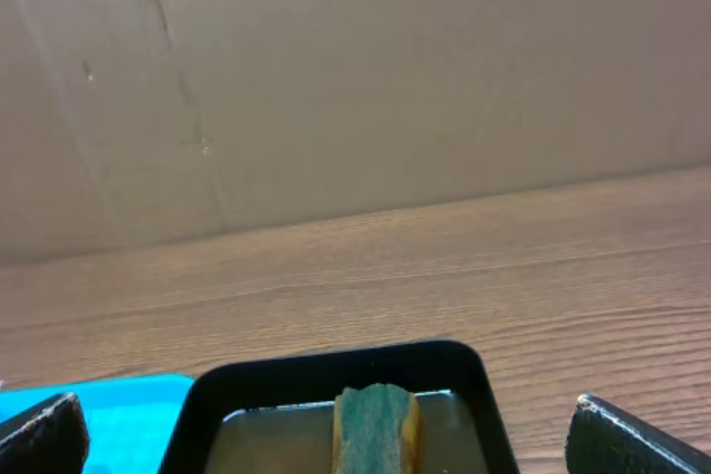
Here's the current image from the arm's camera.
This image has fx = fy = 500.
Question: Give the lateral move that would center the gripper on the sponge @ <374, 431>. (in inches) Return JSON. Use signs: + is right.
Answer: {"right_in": 1.1}

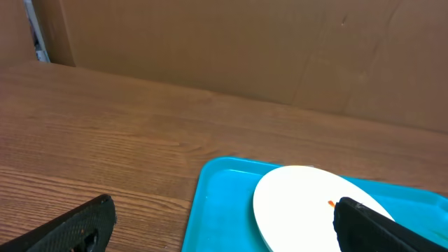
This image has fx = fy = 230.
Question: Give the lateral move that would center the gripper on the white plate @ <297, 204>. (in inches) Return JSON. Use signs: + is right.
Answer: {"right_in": 4.0}

